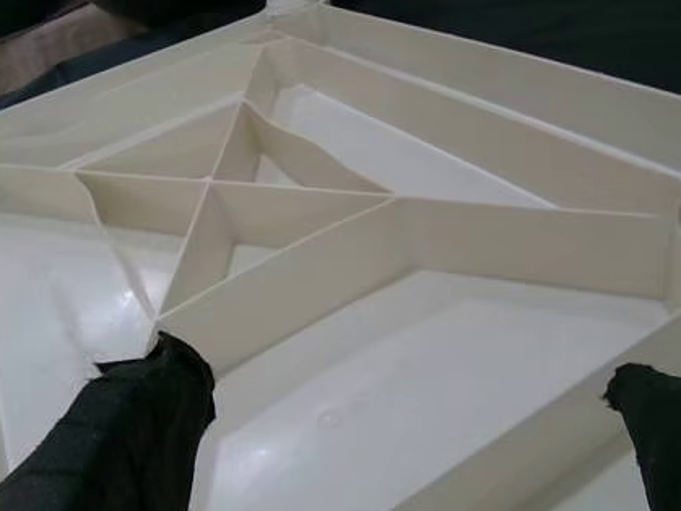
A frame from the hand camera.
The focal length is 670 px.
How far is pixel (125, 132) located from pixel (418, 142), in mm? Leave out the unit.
219
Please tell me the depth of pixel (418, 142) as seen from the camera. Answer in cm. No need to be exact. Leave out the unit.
34
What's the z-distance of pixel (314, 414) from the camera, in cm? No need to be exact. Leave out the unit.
21
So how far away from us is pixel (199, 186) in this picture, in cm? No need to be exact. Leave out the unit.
31
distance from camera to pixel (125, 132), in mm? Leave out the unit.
461
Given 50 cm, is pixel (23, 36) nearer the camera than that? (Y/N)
N
